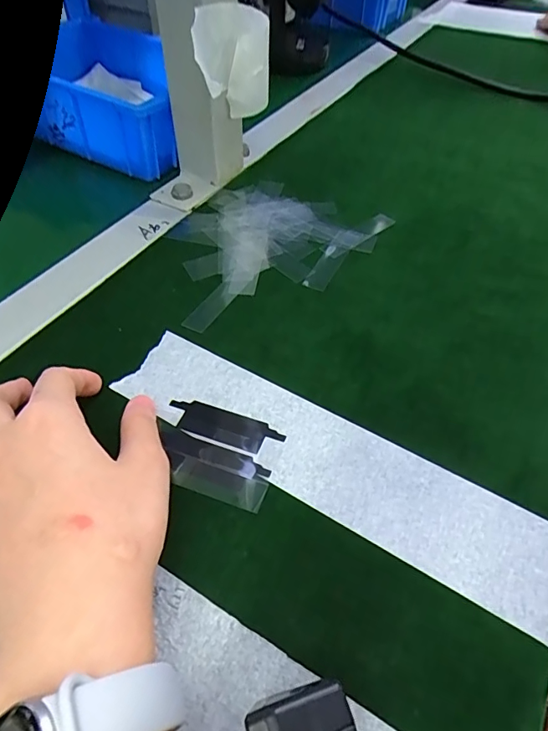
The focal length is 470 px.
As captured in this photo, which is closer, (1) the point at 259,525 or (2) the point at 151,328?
(1) the point at 259,525

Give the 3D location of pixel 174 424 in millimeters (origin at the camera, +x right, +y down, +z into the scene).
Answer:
(-52, 31, 245)

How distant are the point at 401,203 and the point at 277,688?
1.154 feet

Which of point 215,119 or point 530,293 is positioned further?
point 215,119

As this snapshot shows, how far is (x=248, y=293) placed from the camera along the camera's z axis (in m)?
0.311

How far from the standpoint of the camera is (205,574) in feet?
0.639

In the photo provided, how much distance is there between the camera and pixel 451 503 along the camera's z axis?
0.707ft

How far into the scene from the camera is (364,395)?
255 mm

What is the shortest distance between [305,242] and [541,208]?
0.207m

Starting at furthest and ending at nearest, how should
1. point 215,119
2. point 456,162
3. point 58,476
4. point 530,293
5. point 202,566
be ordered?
point 456,162
point 215,119
point 530,293
point 202,566
point 58,476

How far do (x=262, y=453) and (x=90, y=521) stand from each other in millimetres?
98

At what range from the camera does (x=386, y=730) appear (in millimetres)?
161

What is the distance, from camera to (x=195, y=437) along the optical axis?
239 millimetres

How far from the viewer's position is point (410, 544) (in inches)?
8.01

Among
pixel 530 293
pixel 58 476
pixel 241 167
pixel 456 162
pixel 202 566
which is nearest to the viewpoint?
pixel 58 476

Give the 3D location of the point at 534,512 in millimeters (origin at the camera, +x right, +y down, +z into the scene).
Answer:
(118, 67, 213)

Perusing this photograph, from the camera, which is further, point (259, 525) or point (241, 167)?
point (241, 167)

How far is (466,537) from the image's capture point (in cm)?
20.5

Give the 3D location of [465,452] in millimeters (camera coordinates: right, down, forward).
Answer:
(95, 43, 233)

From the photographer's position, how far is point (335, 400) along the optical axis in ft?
0.831

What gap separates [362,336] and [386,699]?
7.17 inches

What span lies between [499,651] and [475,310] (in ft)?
0.645

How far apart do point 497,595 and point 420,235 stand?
0.860 ft
